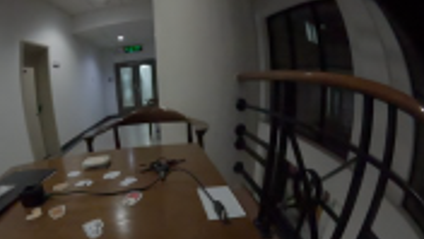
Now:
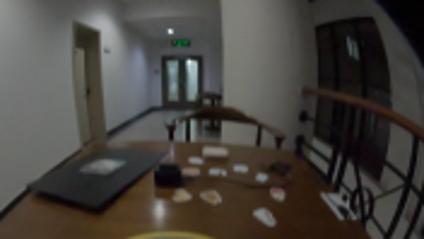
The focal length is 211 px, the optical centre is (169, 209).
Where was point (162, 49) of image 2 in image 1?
[115, 57]
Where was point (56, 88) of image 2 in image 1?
[6, 110]
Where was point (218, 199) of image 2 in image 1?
[61, 213]
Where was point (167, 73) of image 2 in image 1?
[121, 80]
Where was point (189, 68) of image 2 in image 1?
[142, 73]
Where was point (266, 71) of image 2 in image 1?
[196, 64]
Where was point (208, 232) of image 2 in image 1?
out of view
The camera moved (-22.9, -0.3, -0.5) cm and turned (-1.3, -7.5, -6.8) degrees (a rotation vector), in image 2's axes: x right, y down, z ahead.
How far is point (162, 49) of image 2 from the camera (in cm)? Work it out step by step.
Match in image 1: (115, 57)
Lens distortion: too large to triangulate
Depth ~ 537.6 cm
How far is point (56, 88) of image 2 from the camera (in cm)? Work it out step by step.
Match in image 1: (6, 110)
Lens distortion: too large to triangulate
Depth ~ 192.8 cm
